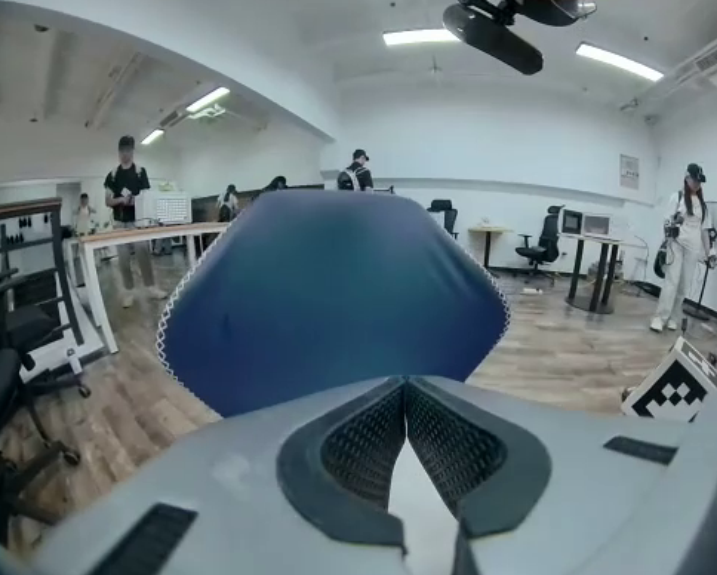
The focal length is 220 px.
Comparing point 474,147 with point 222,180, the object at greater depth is point 222,180.
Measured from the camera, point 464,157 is 2.69 m away.
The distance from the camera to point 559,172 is 2.19 m.
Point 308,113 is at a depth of 2.43 m.
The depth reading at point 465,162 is 2.70 m.
